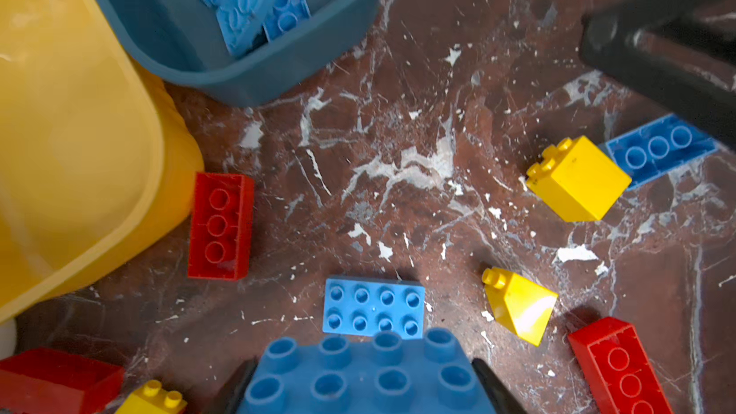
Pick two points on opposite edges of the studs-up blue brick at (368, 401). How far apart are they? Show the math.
Physical size: about 6.1 cm
Opposite edges: (241, 401), (489, 401)
Apparent size = 489 - 241 = 248 px
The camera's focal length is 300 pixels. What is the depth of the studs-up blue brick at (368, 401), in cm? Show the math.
Depth = focal length * physical size / apparent size = 300 * 6.1 / 248 = 7.4 cm
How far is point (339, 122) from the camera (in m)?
0.218
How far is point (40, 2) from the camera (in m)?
0.222
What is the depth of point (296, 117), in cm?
21.9
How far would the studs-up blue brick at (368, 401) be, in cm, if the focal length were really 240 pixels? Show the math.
Depth = focal length * physical size / apparent size = 240 * 6.1 / 248 = 5.9 cm
